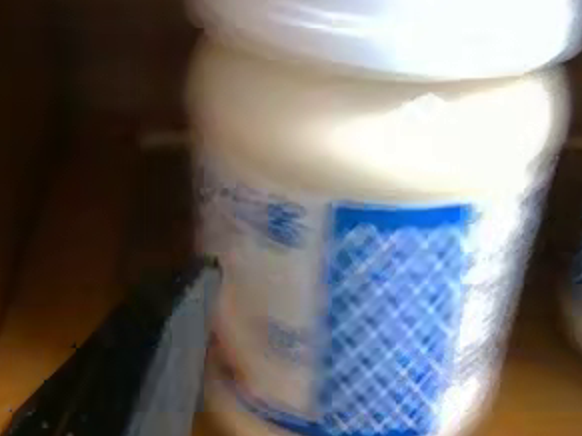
Prompt: From where this photo was taken, how far away is the spot at pixel x=477, y=139?
Response: 10.6cm

Prompt: Need to know if the spot at pixel x=43, y=427 is further from the camera than the spot at pixel x=237, y=315.
Response: no

Prompt: The spot at pixel x=91, y=403 or the spot at pixel x=285, y=311: which one is nearer the camera?
Response: the spot at pixel x=91, y=403

Prompt: How long would a straight line from the spot at pixel x=285, y=311 to the spot at pixel x=253, y=191 be?
Response: 2.0cm

Prompt: What distance is the spot at pixel x=253, y=191 from the camera at?
Response: 11.5cm

